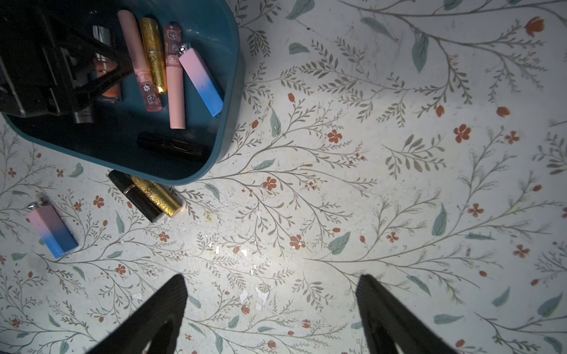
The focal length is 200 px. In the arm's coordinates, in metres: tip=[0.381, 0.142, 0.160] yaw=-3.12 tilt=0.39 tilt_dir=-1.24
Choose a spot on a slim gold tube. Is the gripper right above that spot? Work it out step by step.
Slim gold tube: at (148, 25)
Going straight down, the gripper lands at: (291, 206)
Error right in the picture: about -0.155 m
Error up in the picture: about 0.187 m
Picture right, in the arm's axes = (cos(yaw), sin(yaw)) = (cos(-3.12), sin(-3.12)) = (-1.000, -0.022)
Picture up, in the arm's axes = (-sin(yaw), cos(yaw)) = (0.022, -1.000)
Move = error right * picture right + error up * picture up = -0.155 * (-1.000, -0.022) + 0.187 * (0.022, -1.000) = (0.159, -0.184) m
Goal = tip + move = (0.381, 0.142) + (0.159, -0.184) = (0.540, -0.042) m
Length of the move = sqrt(0.159^2 + (-0.184)^2) = 0.243 m
Lined up (within 0.02 m)? 0.243 >= 0.02, so no
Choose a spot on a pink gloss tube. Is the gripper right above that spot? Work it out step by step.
Pink gloss tube: at (172, 32)
Going straight down, the gripper lands at: (291, 206)
Error right in the picture: about -0.129 m
Error up in the picture: about 0.179 m
Picture right, in the arm's axes = (cos(yaw), sin(yaw)) = (cos(-3.12), sin(-3.12)) = (-1.000, -0.022)
Picture up, in the arm's axes = (-sin(yaw), cos(yaw)) = (0.022, -1.000)
Move = error right * picture right + error up * picture up = -0.129 * (-1.000, -0.022) + 0.179 * (0.022, -1.000) = (0.133, -0.176) m
Goal = tip + move = (0.381, 0.142) + (0.133, -0.176) = (0.514, -0.034) m
Length of the move = sqrt(0.133^2 + (-0.176)^2) = 0.221 m
Lined up (within 0.02 m)? 0.221 >= 0.02, so no
